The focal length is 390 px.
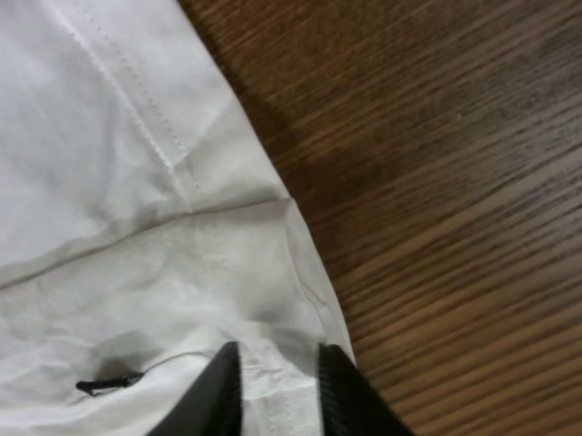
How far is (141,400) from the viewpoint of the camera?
13.0 centimetres

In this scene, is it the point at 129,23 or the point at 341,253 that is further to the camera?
the point at 341,253

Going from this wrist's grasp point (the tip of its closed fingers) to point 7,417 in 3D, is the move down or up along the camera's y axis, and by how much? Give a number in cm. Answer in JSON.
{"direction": "down", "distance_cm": 3.5}

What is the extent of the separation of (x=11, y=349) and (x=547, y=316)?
17.6 centimetres

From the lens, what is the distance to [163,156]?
0.102 metres

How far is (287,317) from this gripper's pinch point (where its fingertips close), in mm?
22

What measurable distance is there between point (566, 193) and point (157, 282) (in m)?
0.123

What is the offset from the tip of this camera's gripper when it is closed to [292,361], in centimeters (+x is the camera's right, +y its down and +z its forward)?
(0.1, 1.0, 2.8)

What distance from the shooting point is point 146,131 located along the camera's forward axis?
100 mm

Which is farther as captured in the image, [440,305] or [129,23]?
[440,305]

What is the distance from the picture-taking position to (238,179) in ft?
0.342

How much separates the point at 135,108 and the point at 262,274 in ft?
0.180

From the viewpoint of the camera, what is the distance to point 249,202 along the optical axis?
0.352ft

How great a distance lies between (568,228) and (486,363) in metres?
0.055

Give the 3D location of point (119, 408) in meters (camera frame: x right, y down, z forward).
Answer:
(-0.058, 0.064, 0.131)

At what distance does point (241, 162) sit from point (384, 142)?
0.131 feet

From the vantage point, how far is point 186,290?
11.4 cm

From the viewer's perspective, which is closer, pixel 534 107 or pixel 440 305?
pixel 534 107

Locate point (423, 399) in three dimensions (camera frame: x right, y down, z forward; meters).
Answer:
(0.049, 0.067, 0.146)

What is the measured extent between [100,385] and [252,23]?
119 millimetres

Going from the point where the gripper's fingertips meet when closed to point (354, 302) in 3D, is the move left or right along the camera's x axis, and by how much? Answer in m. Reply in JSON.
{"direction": "right", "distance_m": 0.022}

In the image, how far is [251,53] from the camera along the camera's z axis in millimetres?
100

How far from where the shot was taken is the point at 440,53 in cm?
10.0

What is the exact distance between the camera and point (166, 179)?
10.4 centimetres

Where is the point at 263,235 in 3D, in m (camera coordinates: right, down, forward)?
(-0.008, 0.005, 0.108)
